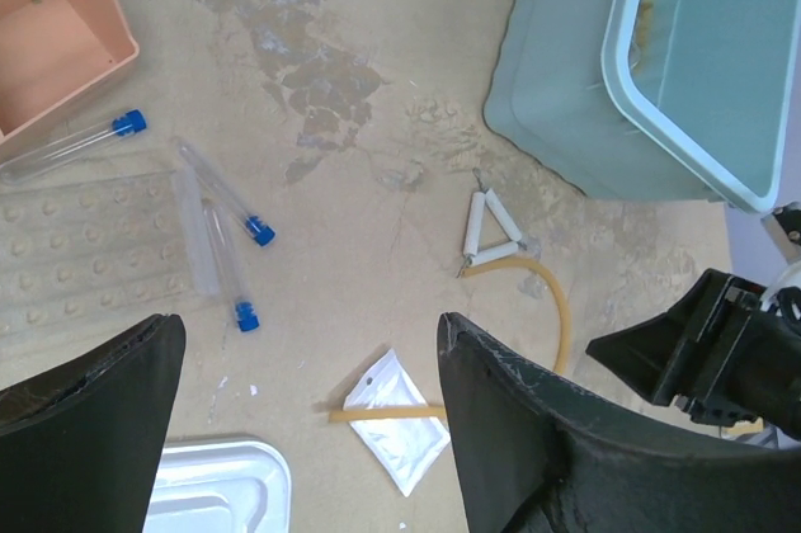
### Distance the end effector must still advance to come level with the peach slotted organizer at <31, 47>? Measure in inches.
7.8 in.

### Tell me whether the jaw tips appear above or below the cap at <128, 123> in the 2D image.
In the 2D image, the jaw tips are below the cap at <128, 123>.

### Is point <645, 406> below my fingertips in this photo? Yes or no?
Yes.

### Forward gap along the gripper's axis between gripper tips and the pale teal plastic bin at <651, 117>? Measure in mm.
That'd be 203 mm.

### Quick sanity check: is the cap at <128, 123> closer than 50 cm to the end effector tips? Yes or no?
Yes.

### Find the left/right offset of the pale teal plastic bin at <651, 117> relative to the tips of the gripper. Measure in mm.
Maybe 207 mm right.

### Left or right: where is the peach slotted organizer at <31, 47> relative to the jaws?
My answer: left.

